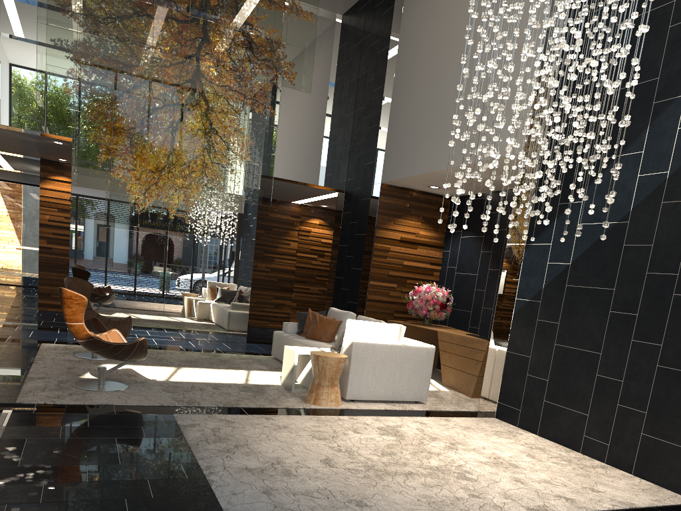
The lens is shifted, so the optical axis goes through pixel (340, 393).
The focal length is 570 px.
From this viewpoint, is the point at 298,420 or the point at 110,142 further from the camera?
the point at 110,142

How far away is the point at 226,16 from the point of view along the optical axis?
7.87 meters

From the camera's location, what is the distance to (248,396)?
584 cm

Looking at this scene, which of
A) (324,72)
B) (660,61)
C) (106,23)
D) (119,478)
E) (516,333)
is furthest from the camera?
(324,72)

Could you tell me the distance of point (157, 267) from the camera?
9.11 m

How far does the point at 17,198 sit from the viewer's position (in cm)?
1582

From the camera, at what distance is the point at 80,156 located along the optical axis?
756 cm

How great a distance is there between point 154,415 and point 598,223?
4196 millimetres

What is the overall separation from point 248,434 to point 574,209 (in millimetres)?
3635

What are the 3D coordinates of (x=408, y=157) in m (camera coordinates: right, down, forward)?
(0.96, -3.33, 8.11)

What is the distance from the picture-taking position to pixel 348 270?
9.86 metres

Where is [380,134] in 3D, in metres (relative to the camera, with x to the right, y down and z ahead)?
(0.62, -4.02, 8.92)

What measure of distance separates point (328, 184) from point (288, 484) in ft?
25.0

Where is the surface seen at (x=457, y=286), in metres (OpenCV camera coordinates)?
(1.87, -1.70, 9.13)

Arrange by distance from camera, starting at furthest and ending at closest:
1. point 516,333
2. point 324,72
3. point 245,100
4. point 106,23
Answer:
point 324,72 → point 245,100 → point 106,23 → point 516,333

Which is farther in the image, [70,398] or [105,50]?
[105,50]

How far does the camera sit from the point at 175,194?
8.13 meters

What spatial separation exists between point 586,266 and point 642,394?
1.30m

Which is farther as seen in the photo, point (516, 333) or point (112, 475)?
point (516, 333)

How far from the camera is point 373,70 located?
9190mm

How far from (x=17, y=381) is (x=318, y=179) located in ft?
20.6

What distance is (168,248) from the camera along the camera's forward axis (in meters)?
9.11

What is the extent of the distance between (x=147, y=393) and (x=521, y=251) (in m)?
4.04
